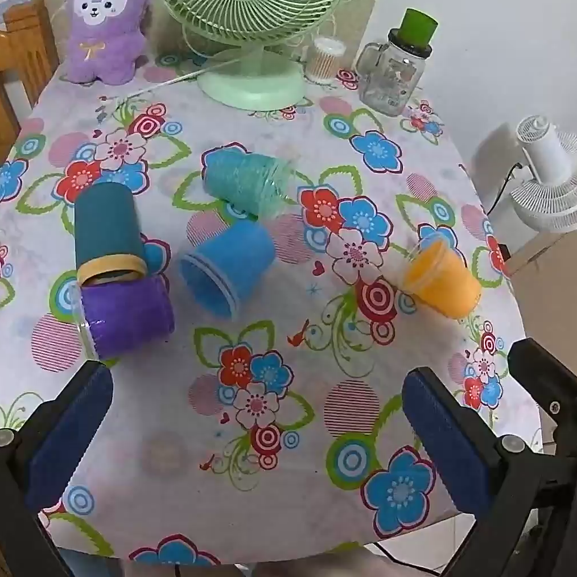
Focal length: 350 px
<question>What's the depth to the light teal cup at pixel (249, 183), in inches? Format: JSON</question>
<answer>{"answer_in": 13.5}</answer>
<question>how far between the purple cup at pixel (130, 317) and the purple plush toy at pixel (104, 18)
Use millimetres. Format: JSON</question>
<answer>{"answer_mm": 437}</answer>
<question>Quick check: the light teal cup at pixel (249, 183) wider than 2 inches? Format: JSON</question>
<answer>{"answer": true}</answer>
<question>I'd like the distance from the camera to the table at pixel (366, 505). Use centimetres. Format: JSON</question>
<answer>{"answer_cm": 26.0}</answer>
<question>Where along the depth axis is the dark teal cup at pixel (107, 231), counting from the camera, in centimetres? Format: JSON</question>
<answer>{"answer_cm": 29.8}</answer>
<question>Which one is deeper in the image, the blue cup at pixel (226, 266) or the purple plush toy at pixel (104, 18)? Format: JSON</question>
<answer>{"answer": "purple plush toy"}</answer>
